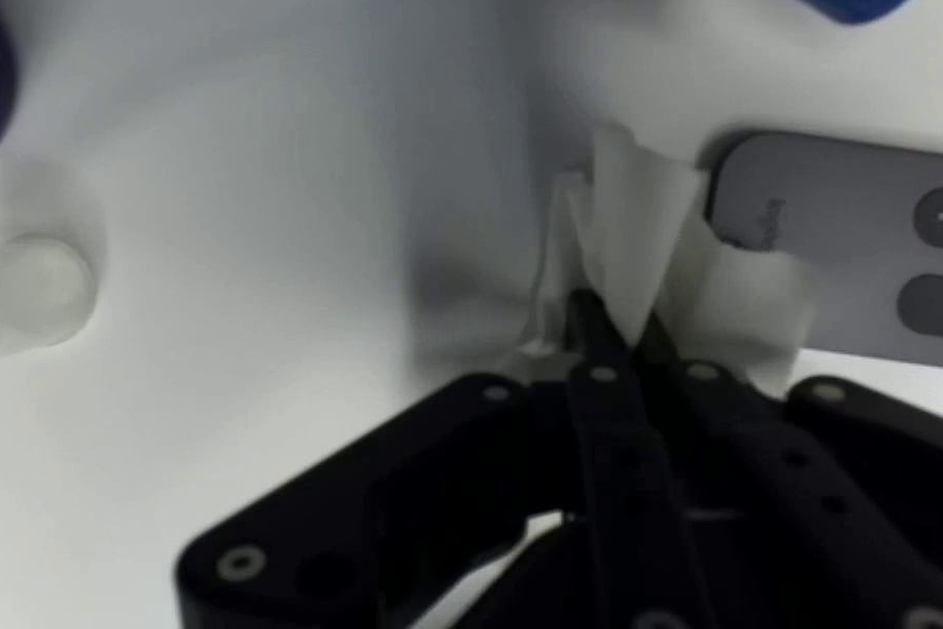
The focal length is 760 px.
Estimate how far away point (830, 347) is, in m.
0.168
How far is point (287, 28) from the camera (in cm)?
17.0
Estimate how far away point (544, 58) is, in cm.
17.0
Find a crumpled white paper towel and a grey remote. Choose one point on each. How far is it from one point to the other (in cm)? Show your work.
Crumpled white paper towel: pixel (635, 213), depth ≈ 16.2 cm
Grey remote: pixel (928, 256), depth ≈ 16.6 cm
Difference in the image plane ≈ 6.5 cm
Depth difference = 16.6 - 16.2 = 0.4 cm
Distance = √(difference in the image plane² + depth difference²) = √(6.5² + 0.4²) = 6.5 cm
